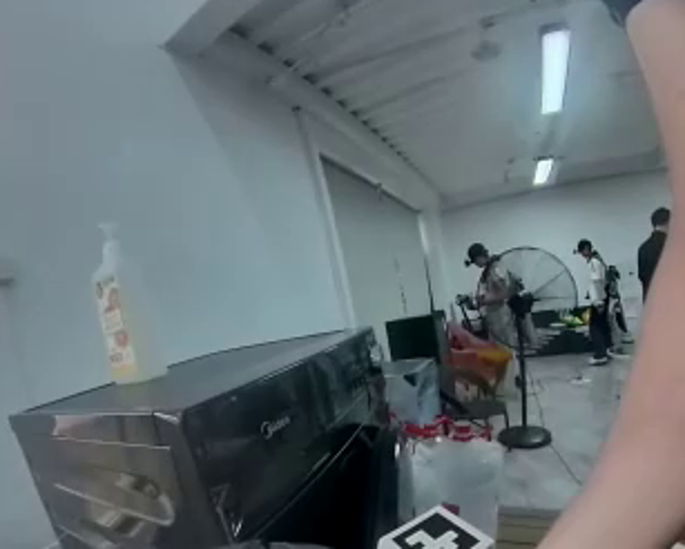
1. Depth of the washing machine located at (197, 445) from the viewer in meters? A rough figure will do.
0.2
